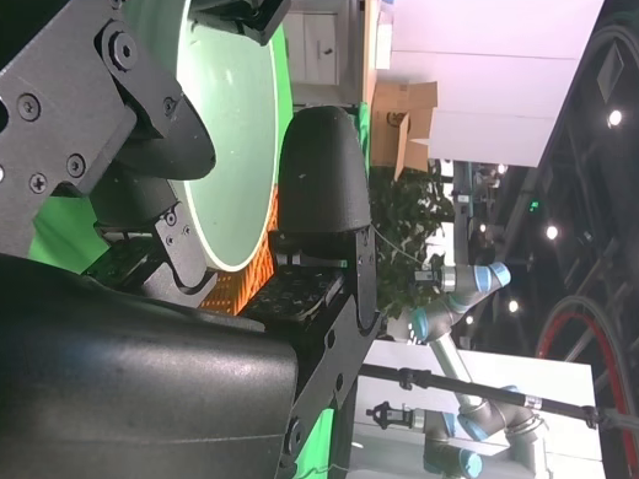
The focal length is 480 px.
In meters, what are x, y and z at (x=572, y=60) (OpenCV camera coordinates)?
(1.255, -0.891, 2.378)

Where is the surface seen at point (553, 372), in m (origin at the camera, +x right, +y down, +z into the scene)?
(0.941, 0.538, 1.936)

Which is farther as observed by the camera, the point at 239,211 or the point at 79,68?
the point at 239,211

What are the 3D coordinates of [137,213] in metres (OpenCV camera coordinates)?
(-0.045, -0.006, 0.115)

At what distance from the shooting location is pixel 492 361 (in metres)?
1.973

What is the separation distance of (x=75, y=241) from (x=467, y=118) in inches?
106.66

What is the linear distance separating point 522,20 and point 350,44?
2.735 ft

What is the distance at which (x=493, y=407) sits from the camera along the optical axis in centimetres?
164.2

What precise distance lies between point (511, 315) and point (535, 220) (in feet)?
3.671

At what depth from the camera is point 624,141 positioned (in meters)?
3.901

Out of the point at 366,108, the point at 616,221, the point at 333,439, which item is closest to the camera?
the point at 333,439

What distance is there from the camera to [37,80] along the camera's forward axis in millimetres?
65

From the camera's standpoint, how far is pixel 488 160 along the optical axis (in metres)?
2.922

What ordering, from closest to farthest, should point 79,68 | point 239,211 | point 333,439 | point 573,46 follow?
1. point 79,68
2. point 239,211
3. point 333,439
4. point 573,46

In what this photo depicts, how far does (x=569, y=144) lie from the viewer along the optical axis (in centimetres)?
481.6

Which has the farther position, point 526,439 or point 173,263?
point 526,439

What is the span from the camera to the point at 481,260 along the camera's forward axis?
17.675 ft

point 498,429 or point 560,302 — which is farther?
point 560,302

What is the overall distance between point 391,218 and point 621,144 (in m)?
2.006

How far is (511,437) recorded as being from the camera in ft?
5.349

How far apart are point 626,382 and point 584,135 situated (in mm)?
2269

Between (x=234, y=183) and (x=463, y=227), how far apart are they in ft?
17.169

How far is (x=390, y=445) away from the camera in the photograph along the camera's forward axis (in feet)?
5.186
